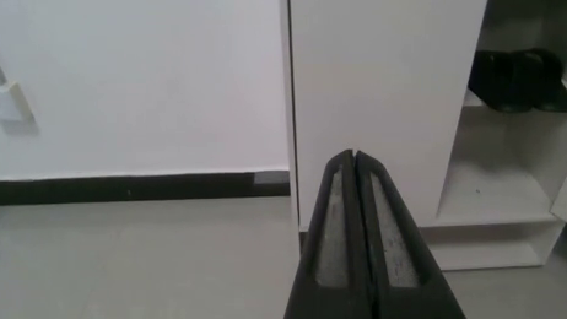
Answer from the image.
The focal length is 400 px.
### How far is the wall socket near 4,102 from where the picture was taken, in cm? Return JSON.
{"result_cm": 81.6}

### What's the z-distance of the dark skirting strip near 114,187 from the camera, in cm? Return JSON.
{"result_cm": 93.6}

### Which lies at the greater depth: the point at 428,41 or the point at 490,87? Return JSON.
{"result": "point at 490,87"}

